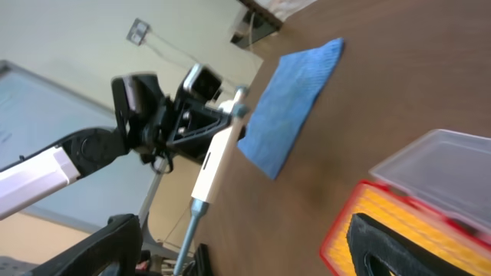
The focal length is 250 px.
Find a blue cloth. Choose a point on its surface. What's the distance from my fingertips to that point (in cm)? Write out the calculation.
Where the fingertips would meet: at (244, 216), depth ~ 9.9 cm
Blue cloth: at (305, 67), depth ~ 58.6 cm
Ahead = object depth - fingertip depth = 58.6 - 9.9 = 48.7 cm
Right of the fingertips ~ 14.4 cm
Down from the fingertips ~ -19.8 cm
Total distance = sqrt(ahead**2 + right**2 + down**2) = sqrt(48.7**2 + 14.4**2 + (-19.8)**2) = 54.5 cm
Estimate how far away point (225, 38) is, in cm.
170.6
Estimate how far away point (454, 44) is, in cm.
27.9
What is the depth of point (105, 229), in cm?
8.1
